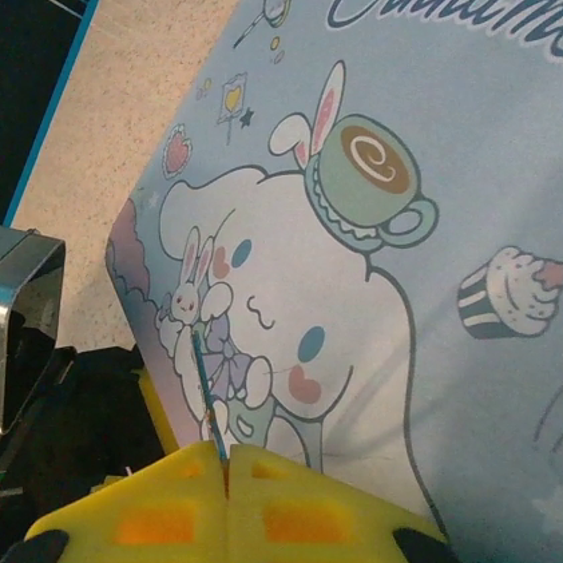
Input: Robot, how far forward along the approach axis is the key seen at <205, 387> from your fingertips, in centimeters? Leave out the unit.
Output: 4
